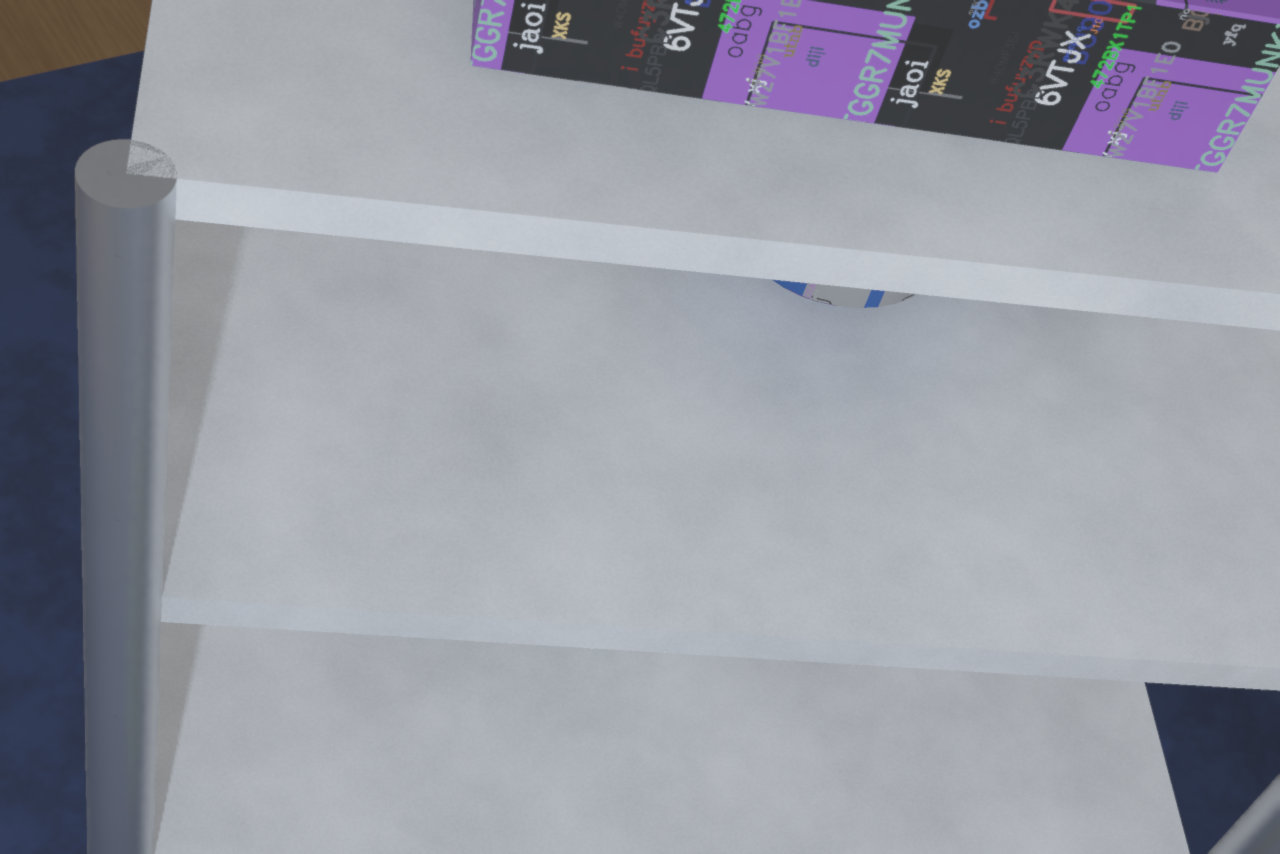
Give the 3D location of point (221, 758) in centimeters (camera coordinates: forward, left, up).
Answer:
(64.0, 13.7, -10.9)

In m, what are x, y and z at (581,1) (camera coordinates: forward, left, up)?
(0.417, 0.012, 0.091)

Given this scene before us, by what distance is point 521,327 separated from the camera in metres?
0.587

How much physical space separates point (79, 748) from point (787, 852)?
0.317 m

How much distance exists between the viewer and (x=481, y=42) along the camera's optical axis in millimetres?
425

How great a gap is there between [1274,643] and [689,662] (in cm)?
21.5

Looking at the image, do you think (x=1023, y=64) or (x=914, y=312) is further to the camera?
(x=914, y=312)

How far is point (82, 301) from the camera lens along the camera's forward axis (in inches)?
16.06

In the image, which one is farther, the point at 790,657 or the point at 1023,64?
the point at 790,657

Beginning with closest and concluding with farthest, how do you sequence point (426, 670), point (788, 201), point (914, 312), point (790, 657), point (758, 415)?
1. point (788, 201)
2. point (790, 657)
3. point (758, 415)
4. point (914, 312)
5. point (426, 670)

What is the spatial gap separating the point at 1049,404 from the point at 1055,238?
0.185m

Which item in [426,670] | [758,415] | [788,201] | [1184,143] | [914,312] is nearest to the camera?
[788,201]

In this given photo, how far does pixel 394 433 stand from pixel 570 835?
0.563ft

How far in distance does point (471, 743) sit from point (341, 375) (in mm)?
162

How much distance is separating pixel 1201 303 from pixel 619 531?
17.9 centimetres

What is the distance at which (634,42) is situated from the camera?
0.426m

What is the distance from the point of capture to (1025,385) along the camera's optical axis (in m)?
0.615

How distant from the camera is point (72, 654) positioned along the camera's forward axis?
0.833 meters

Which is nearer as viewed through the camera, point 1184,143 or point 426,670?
point 1184,143

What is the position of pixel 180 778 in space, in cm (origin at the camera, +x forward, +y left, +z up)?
(63.2, 14.9, -11.4)

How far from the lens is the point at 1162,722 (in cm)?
93.0

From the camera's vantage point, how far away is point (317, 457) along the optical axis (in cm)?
54.0

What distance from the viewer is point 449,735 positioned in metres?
0.663
